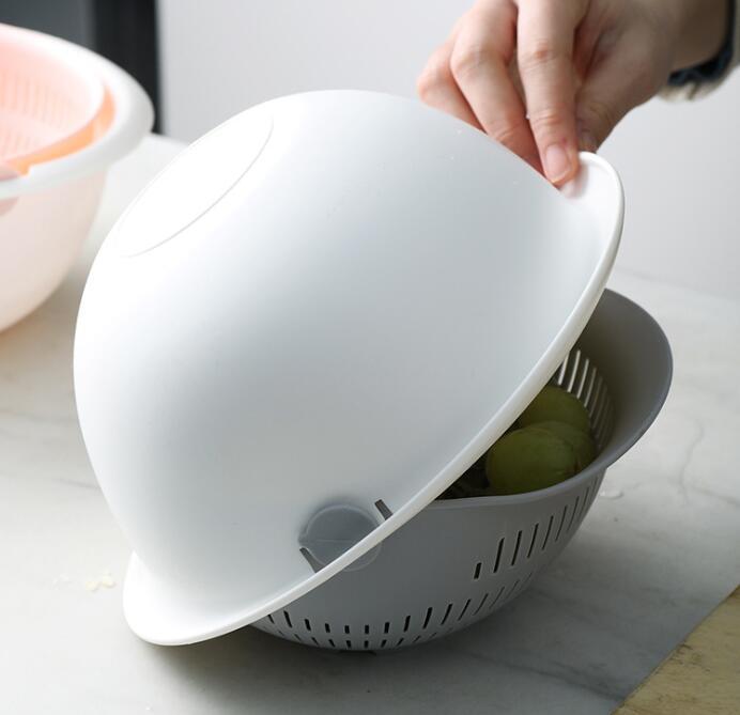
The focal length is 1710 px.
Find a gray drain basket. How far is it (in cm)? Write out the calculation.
Location: (491, 528)
Edge pixels: (321, 647), (667, 348)
Apparent span = √((667 − 321)² + (647 − 348)²) = 457 px
True span ≈ 18.0 cm
Depth = focal length × true span ÷ apparent span = 1710 × 18.0 ÷ 457 = 67.4 cm
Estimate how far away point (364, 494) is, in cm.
62.1
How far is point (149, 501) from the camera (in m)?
0.644
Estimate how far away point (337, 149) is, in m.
0.647
